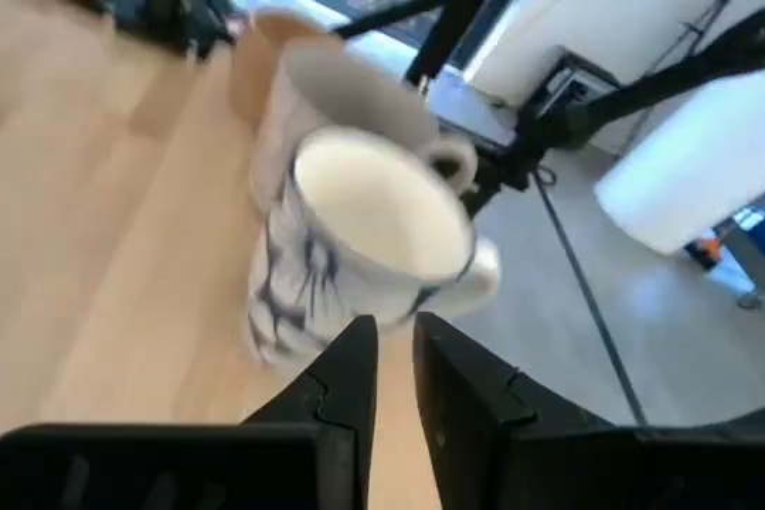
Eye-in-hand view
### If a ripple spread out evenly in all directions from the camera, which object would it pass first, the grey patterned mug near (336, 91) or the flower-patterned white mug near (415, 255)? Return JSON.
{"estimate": "the flower-patterned white mug"}

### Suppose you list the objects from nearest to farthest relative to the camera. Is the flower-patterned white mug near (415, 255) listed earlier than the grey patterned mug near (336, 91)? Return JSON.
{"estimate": "yes"}

